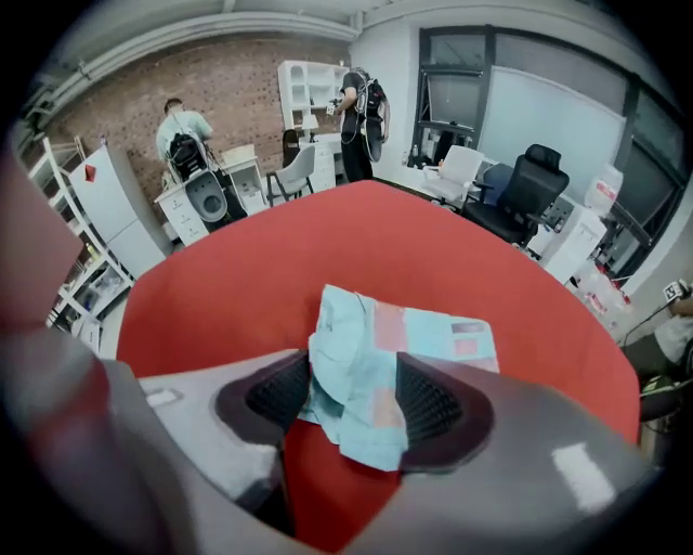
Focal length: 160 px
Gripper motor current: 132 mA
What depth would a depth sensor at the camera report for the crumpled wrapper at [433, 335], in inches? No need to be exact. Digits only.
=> 5
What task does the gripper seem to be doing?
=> Picking up a light blue item
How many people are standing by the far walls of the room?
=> Two people are standing there.
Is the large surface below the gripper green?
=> No, it's red.
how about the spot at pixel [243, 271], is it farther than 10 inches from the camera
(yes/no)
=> No.
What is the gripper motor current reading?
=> The gripper motor current is 132 mA.
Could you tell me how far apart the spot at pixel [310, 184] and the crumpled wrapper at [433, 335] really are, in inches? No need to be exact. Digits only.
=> 76
